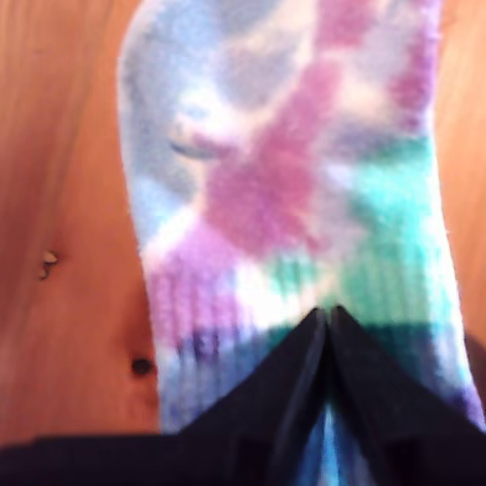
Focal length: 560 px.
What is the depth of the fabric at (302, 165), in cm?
13.5
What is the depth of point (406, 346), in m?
0.121
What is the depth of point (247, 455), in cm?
6.1
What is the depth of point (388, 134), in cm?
12.4
